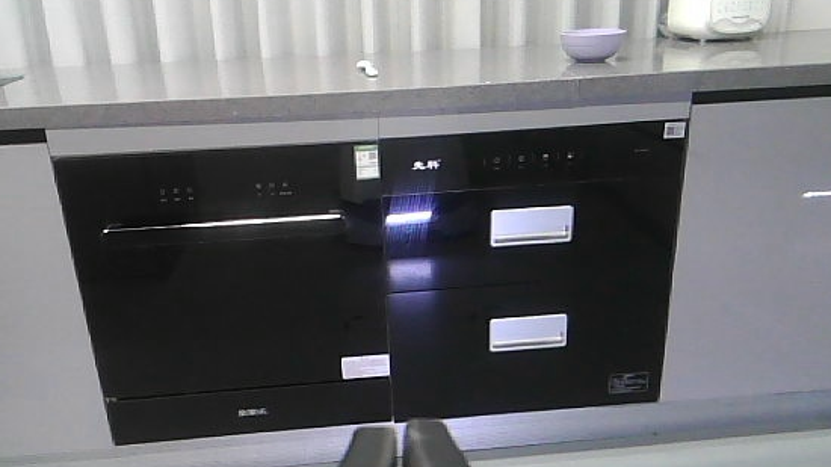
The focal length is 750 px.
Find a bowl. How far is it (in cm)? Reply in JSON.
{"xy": [586, 44], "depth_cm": 150.4}
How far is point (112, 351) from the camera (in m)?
1.493
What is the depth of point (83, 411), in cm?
154.5
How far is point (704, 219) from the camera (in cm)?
149.5
